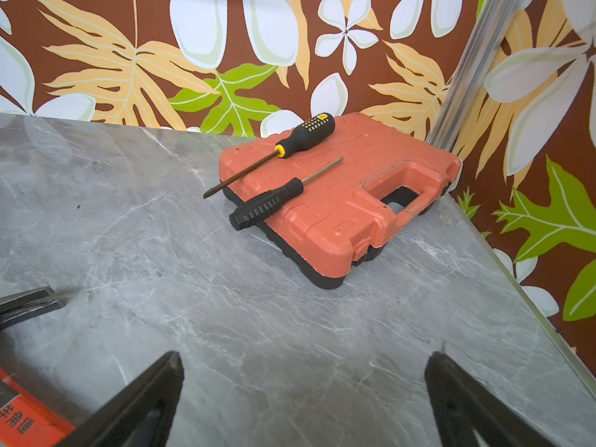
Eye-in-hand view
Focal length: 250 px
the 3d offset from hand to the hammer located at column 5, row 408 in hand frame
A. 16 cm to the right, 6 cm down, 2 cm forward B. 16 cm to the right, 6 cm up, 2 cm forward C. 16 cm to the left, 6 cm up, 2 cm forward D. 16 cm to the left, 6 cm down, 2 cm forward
D.
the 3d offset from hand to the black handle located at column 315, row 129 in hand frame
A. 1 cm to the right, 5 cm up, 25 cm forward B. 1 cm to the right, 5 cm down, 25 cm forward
A.
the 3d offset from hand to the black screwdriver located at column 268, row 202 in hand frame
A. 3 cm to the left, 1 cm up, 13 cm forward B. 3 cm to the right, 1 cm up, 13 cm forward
A.
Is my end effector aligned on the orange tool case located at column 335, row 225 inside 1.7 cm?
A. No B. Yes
A.
